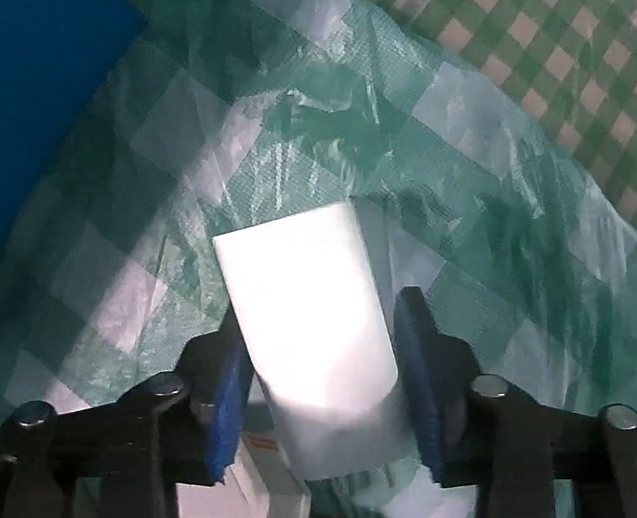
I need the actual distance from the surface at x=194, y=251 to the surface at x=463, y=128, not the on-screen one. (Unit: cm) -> About 9.2 cm.
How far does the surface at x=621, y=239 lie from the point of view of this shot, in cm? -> I'd say 13.4 cm.
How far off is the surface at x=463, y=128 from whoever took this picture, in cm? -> Approximately 13.0 cm.
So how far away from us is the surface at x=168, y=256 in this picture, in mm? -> Approximately 140 mm.
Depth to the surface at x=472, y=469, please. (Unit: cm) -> It's 7.1 cm away.
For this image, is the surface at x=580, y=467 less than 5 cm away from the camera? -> no
